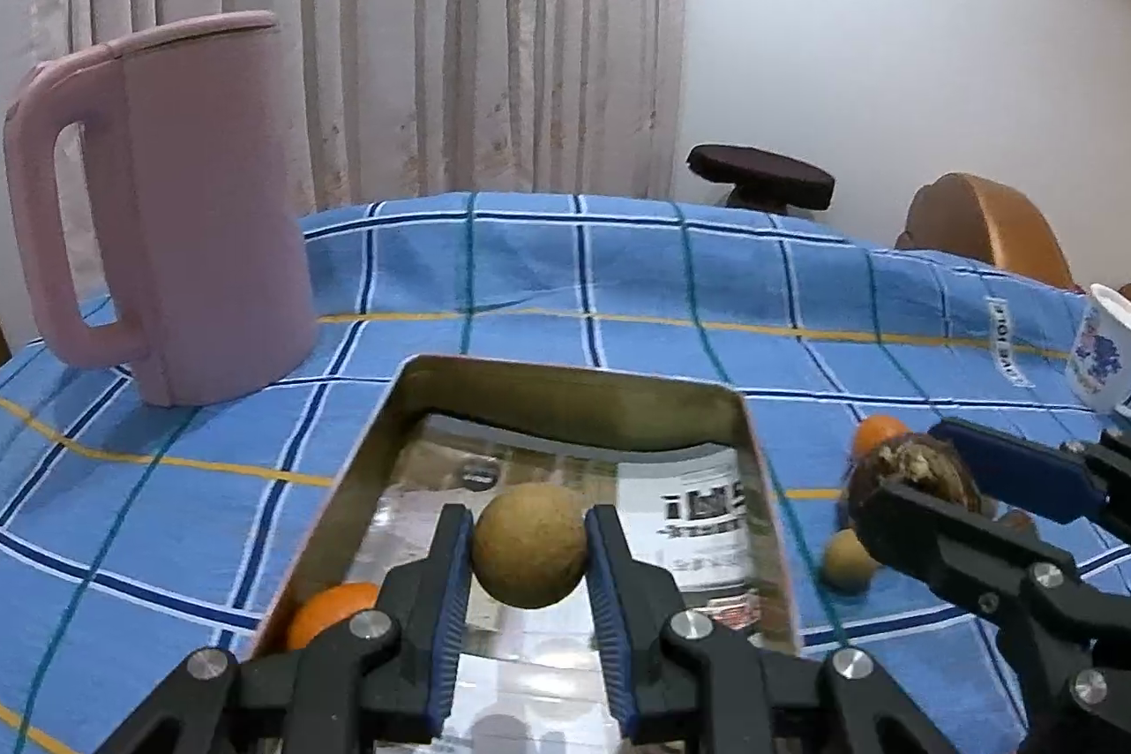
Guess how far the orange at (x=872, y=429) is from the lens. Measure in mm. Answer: 235
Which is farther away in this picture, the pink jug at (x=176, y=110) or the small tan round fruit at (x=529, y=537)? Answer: pink jug
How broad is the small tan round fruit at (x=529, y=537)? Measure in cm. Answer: 2.3
